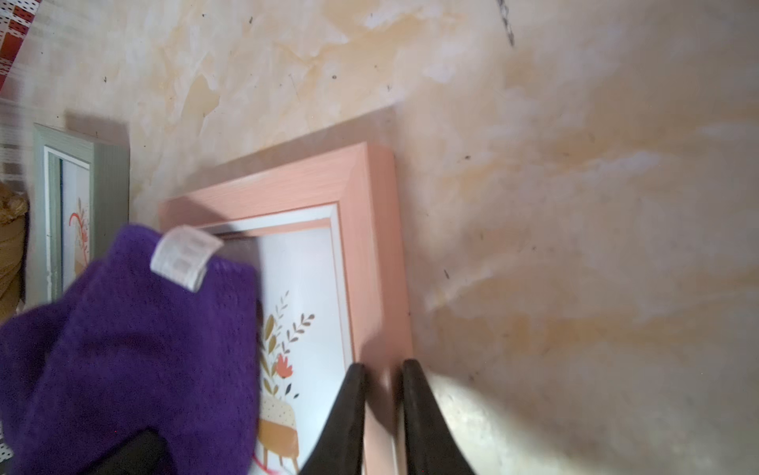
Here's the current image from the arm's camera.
Would the deep purple towelling cloth located at [135, 355] survive a crop that discards the right half of the image?

Yes.

Hit the tag located at [185, 248] from its right side, as seen in the image: would it move toward the picture's middle?

No.

